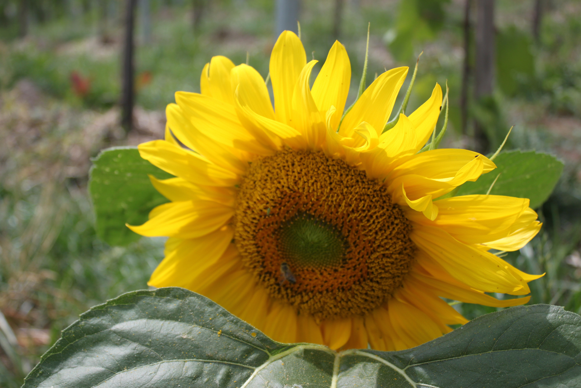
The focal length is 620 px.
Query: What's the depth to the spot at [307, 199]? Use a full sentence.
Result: The image puts the spot at [307, 199] at a depth of 34.5 cm.
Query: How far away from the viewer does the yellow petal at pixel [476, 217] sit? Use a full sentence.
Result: The estimated depth of the yellow petal at pixel [476, 217] from the camera is 30.8 cm.
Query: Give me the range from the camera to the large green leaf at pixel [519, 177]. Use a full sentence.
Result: The large green leaf at pixel [519, 177] appears at a camera distance of 36.4 cm.
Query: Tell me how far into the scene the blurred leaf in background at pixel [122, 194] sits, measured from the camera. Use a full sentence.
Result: Along the camera's viewing axis, the blurred leaf in background at pixel [122, 194] is 40.1 cm out.
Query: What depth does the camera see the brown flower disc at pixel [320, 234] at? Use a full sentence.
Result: The camera is separated from the brown flower disc at pixel [320, 234] by 35.0 cm.
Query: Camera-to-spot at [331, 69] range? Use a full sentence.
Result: Seen from the camera, the spot at [331, 69] lies at a depth of 32.1 cm.
